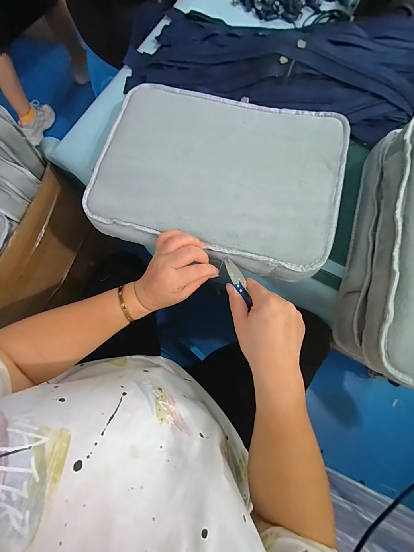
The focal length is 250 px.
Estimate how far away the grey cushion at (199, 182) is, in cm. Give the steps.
Endpoints: (96, 164), (339, 211)
True span: about 37.8 cm
Span in pixels = sqrt((339 - 96)^2 + (211 - 164)^2) = 248 px
Depth = focal length * true span / span in pixels = 250 * 37.8 / 248 = 38.1 cm
